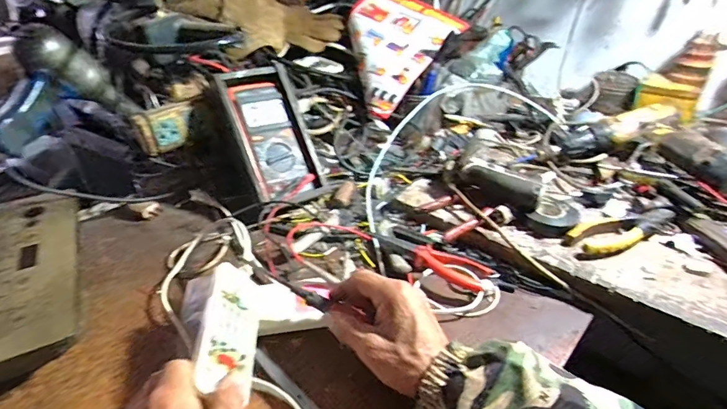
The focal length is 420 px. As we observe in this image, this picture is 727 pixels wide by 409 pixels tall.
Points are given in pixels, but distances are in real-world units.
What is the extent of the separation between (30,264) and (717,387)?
69.3 centimetres

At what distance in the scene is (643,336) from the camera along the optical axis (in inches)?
17.66

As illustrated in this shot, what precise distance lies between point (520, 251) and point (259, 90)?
0.415 meters

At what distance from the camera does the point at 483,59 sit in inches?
31.70

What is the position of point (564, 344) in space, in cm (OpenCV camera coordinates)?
(20.9, 14.5, 43.7)

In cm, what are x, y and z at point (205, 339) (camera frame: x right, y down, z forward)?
(-13.4, 11.5, 35.6)

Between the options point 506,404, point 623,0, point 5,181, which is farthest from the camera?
point 5,181

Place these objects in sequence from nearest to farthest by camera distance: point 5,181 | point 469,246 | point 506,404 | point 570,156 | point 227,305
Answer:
point 506,404 < point 227,305 < point 469,246 < point 570,156 < point 5,181

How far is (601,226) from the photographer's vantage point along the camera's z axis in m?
0.537

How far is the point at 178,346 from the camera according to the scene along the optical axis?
397 millimetres

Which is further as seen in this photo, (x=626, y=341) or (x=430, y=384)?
(x=626, y=341)

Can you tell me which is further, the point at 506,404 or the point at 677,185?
the point at 677,185

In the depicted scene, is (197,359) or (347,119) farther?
(347,119)

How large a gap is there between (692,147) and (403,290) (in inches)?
20.53

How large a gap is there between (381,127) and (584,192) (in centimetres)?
35.6

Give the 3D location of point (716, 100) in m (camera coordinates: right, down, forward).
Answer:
(0.649, -0.193, 0.774)

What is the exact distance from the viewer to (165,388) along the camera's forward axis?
0.951 ft

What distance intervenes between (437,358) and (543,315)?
0.196 meters

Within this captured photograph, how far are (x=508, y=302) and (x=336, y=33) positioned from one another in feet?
1.959

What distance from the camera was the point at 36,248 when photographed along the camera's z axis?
44.1 cm

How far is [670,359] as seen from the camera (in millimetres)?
437

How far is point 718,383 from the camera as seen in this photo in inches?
16.26

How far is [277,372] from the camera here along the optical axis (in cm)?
38.7
